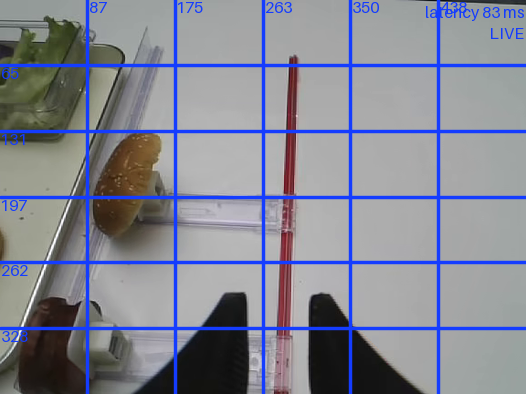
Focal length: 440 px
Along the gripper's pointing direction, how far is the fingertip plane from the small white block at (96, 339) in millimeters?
140
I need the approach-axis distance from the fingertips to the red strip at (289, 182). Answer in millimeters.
305
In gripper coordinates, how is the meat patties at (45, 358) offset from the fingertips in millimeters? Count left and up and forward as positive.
(141, -114, 123)
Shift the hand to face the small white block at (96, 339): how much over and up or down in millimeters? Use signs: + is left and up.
(117, -113)
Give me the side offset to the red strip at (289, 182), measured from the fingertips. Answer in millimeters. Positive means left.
-12
